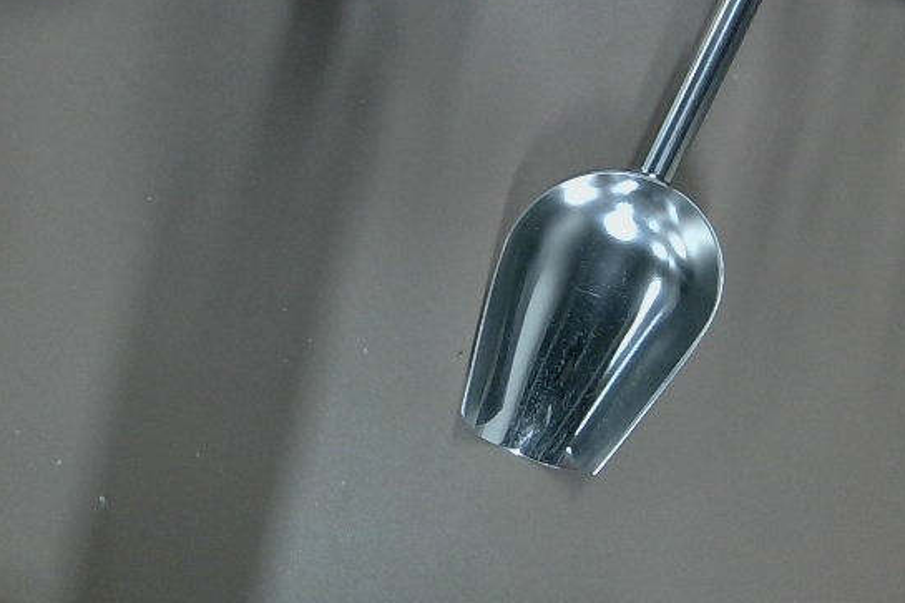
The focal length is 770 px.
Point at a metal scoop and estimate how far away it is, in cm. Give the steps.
Pixel: (603, 291)
Edges: (577, 176), (721, 283)
Apparent size = √((721 - 577)² + (283 - 176)²) = 179 px
Real size ≈ 7.8 cm
Distance from the camera = focal length × real size / apparent size = 770 × 7.8 / 179 = 33.6 cm
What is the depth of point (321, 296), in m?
0.368
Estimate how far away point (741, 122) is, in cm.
37.8
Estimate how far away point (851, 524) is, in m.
0.379
